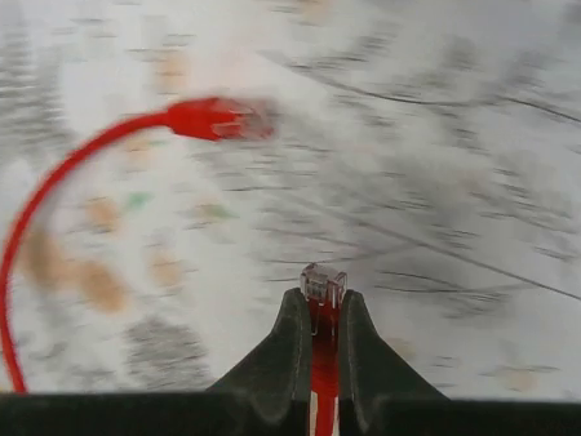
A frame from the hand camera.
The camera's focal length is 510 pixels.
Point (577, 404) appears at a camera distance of 3.2 cm.
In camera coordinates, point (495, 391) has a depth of 17.7 cm.
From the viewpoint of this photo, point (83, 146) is 22.5 cm away.
